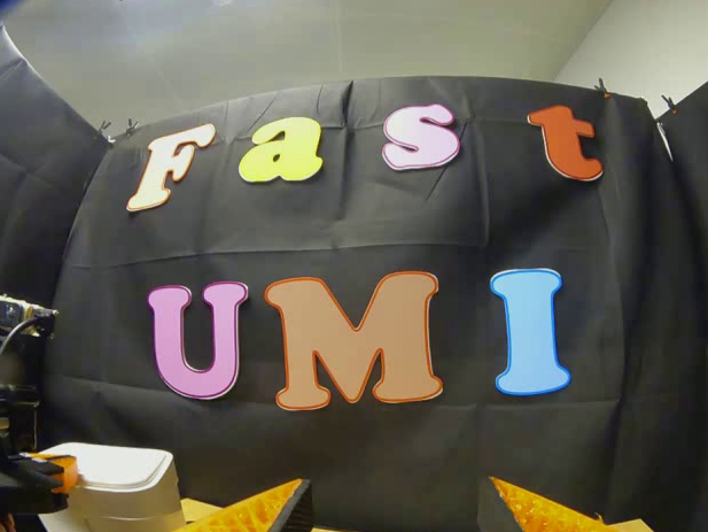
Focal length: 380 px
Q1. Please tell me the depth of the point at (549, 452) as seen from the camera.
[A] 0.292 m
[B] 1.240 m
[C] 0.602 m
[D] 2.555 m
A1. [C]

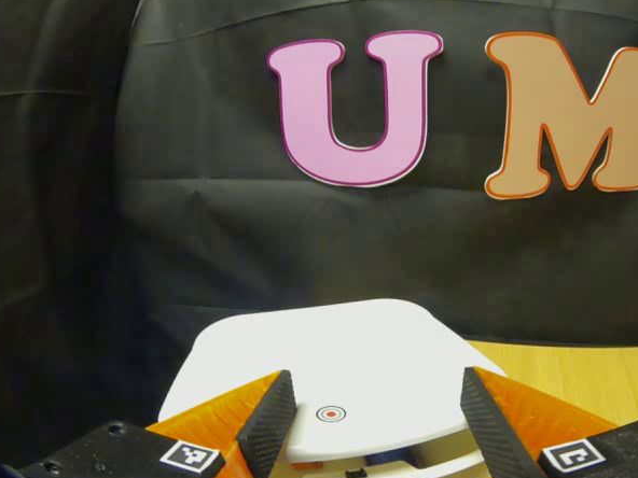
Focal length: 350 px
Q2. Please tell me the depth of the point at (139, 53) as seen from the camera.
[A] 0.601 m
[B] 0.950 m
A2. [A]

